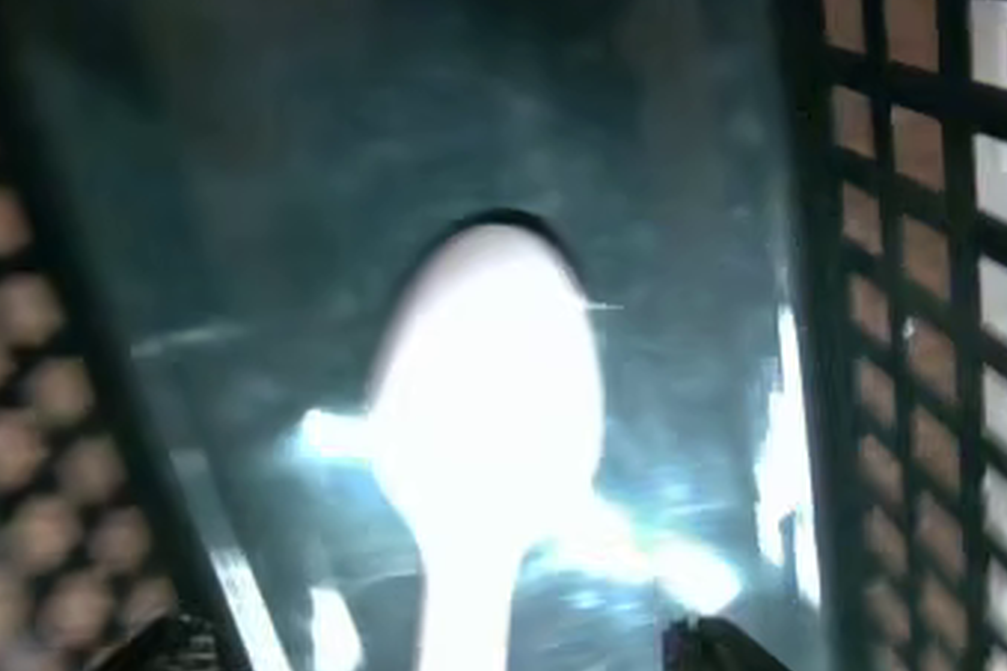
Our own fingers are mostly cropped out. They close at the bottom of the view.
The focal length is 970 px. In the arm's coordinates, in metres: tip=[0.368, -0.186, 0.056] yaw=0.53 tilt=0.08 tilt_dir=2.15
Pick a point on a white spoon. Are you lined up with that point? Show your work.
White spoon: pixel (485, 390)
Spot straight below the gripper: (419, 405)
Gap right in the picture ~ 0.010 m
Gap up in the picture ~ 0.002 m
Picture right, in the arm's axes = (cos(yaw), sin(yaw)) = (cos(0.53), sin(0.53)) = (0.863, 0.506)
Picture up, in the arm's axes = (-sin(yaw), cos(yaw)) = (-0.506, 0.863)
Move = gap right * picture right + gap up * picture up = 0.010 * (0.863, 0.506) + 0.002 * (-0.506, 0.863) = (0.008, 0.007) m
New position = tip + move = (0.368, -0.186) + (0.008, 0.007) = (0.376, -0.179) m
Distance to move = sqrt(0.008**2 + 0.007**2) = 0.011 m
Lined up (within 0.02 m)? 0.011 < 0.02, so yes
